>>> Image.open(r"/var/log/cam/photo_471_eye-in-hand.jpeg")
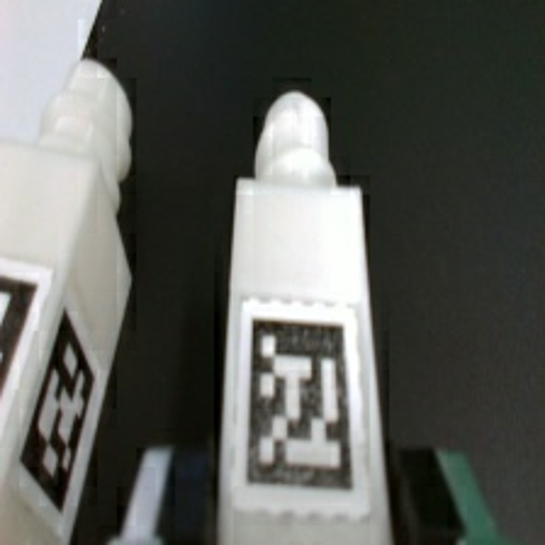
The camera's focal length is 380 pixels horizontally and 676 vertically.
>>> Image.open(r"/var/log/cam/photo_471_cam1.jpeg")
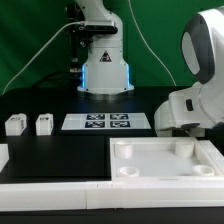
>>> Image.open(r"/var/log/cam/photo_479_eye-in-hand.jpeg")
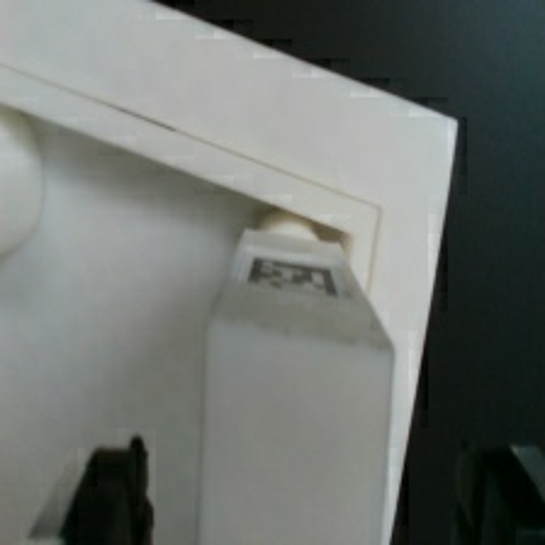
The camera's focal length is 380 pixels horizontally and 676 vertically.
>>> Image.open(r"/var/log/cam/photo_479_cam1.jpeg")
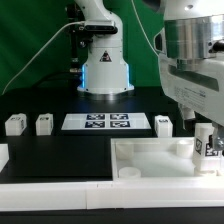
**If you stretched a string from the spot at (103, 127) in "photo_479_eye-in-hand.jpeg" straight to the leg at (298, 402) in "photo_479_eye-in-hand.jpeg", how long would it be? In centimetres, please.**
9.5 cm

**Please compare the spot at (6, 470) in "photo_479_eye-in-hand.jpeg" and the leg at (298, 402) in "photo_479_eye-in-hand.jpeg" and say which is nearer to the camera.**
the leg at (298, 402) in "photo_479_eye-in-hand.jpeg"

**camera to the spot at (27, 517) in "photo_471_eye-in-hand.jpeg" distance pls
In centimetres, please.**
7.3 cm

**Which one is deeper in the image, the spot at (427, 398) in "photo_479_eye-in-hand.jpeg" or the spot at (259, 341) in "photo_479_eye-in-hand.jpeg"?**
the spot at (427, 398) in "photo_479_eye-in-hand.jpeg"

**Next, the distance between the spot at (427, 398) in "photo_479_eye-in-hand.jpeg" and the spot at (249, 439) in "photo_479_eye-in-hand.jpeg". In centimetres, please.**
12.5 cm

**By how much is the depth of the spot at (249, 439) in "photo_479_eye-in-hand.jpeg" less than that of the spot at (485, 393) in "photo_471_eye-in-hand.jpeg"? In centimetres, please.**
4.3 cm

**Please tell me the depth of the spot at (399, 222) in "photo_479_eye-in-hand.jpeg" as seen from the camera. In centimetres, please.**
13.1 cm

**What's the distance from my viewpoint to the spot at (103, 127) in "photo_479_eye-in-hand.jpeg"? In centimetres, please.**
12.6 cm

